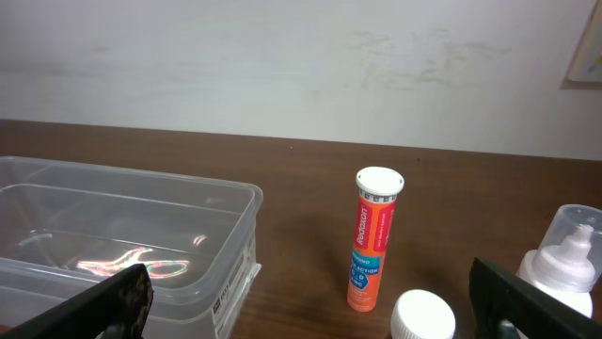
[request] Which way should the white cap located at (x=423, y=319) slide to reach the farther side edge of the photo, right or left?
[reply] Left.
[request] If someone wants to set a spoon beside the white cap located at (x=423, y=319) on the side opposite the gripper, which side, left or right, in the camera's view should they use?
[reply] Right.
